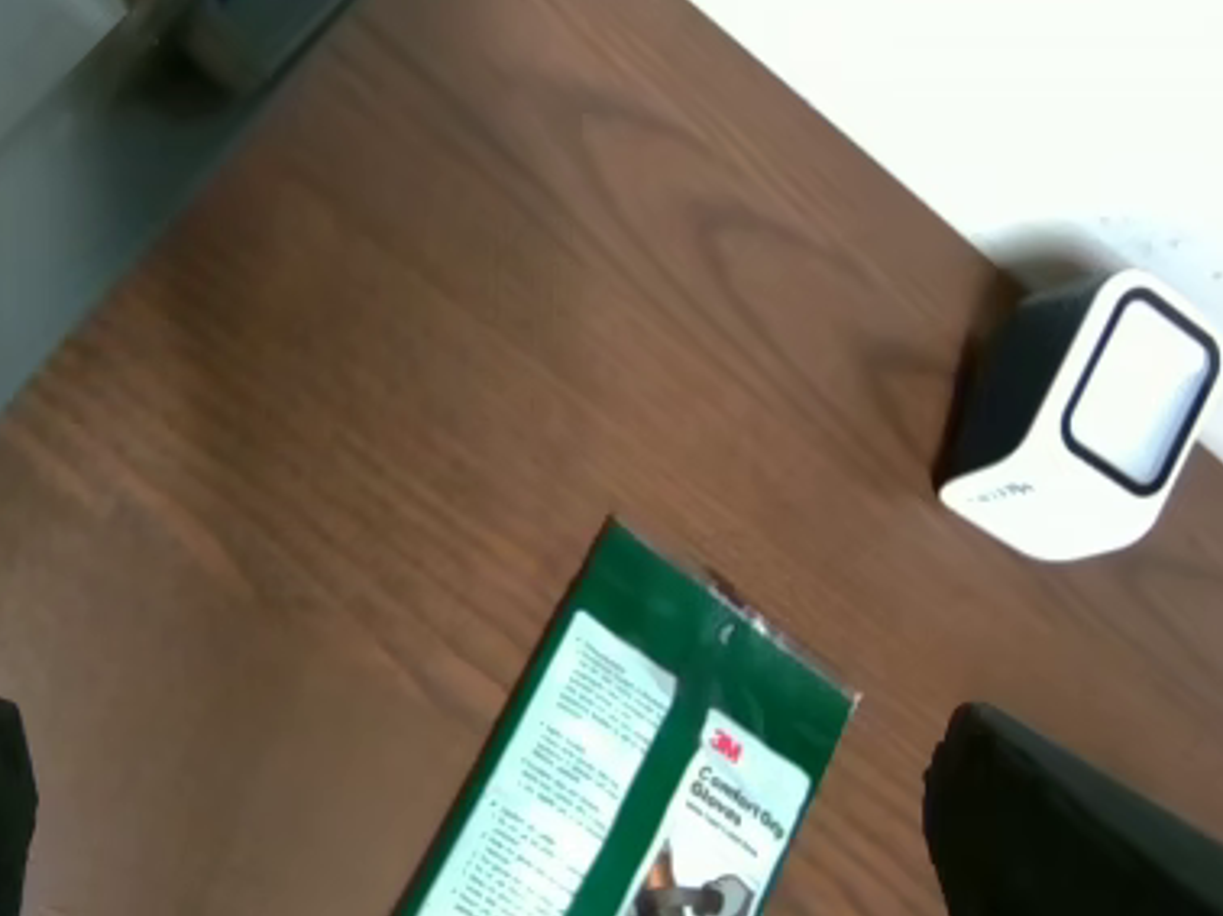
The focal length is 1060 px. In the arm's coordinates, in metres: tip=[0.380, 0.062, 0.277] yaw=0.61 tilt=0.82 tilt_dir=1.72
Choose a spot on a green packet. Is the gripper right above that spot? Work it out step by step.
Green packet: pixel (642, 788)
Where the gripper would land: (98, 686)
Error right in the image ≈ 0.202 m
Error up in the image ≈ -0.036 m
Image right, in the arm's axes = (cos(yaw), sin(yaw)) = (cos(0.61), sin(0.61)) = (0.820, 0.573)
Image up, in the arm's axes = (-sin(yaw), cos(yaw)) = (-0.573, 0.820)
Move = error right · image right + error up · image up = 0.202 · (0.820, 0.573) + (-0.036) · (-0.573, 0.820) = (0.186, 0.086) m
Goal = tip + move = (0.380, 0.062) + (0.186, 0.086) = (0.566, 0.148) m
Length of the move = √(0.186² + 0.086²) = 0.205 m
Lined up (within 0.02 m)? 0.205 ≥ 0.02, so no
